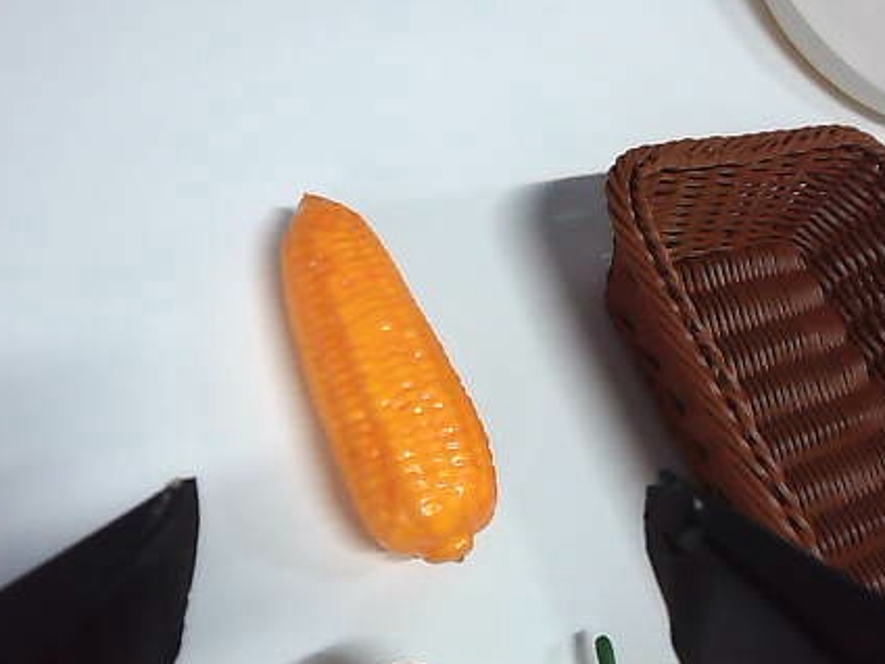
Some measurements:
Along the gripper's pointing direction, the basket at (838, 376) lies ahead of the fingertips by 28.6 cm.
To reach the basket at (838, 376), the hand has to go right.
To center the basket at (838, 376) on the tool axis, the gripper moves 19.0 cm right and 10.8 cm down.
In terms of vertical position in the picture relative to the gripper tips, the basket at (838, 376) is further up.
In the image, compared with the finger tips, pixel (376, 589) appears lower.
